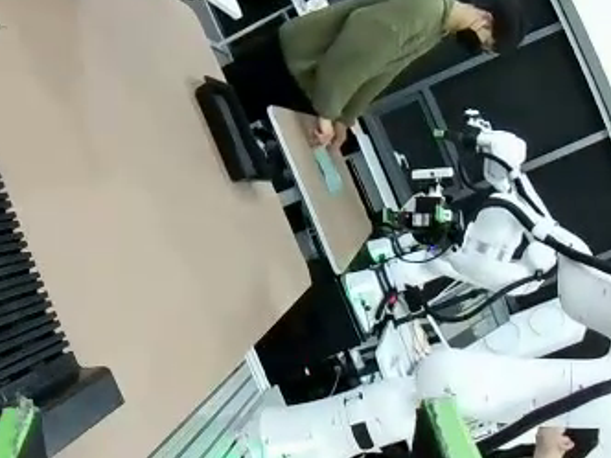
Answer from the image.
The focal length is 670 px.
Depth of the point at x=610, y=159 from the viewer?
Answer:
4.72 m
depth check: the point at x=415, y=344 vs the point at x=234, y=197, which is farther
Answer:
the point at x=415, y=344
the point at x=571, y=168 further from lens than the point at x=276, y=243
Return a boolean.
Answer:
true
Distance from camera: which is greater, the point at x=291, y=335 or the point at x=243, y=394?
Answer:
the point at x=291, y=335
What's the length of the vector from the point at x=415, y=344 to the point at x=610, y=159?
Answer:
2.83 m
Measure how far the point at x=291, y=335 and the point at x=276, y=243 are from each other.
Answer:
1.05 m
